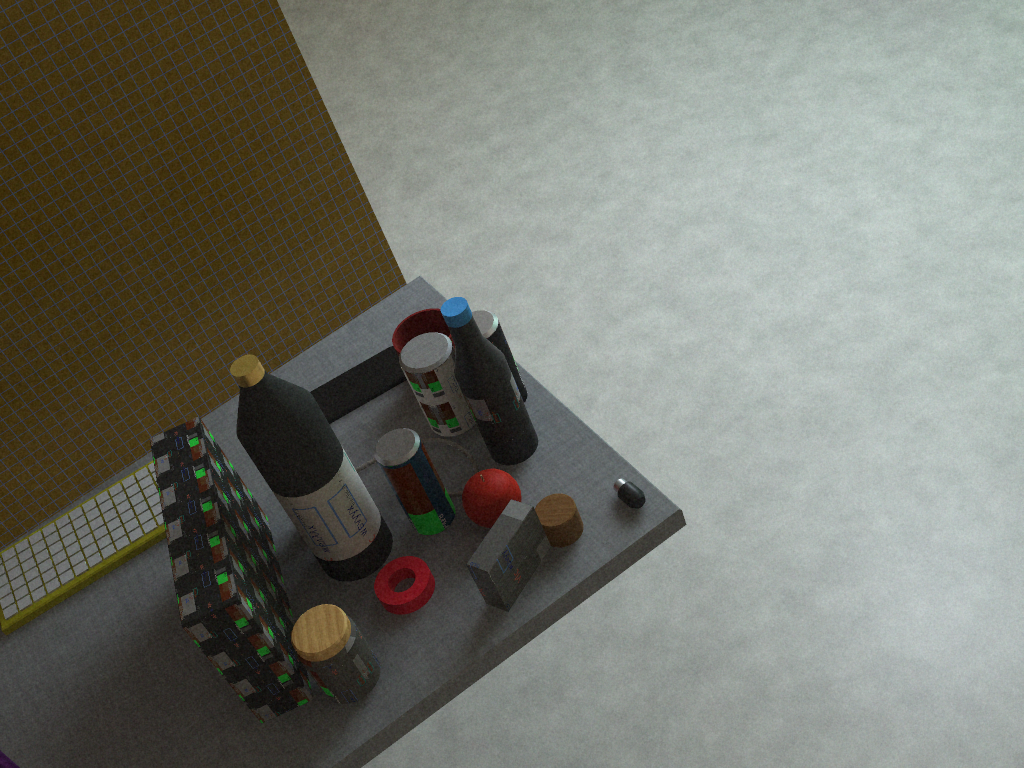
camera depth of the bottle located at (309, 473): 1.35 meters
camera range gap the surface at (520, 671) over the box located at (227, 572): 0.86 meters
depth reading for the surface at (178, 464): 1.40 meters
viewer distance to the surface at (315, 613): 1.33 meters
more distant of the surface at (676, 331) / the surface at (464, 389): the surface at (676, 331)
the surface at (258, 122) depth: 1.72 meters
measured depth of the surface at (537, 606): 1.38 meters
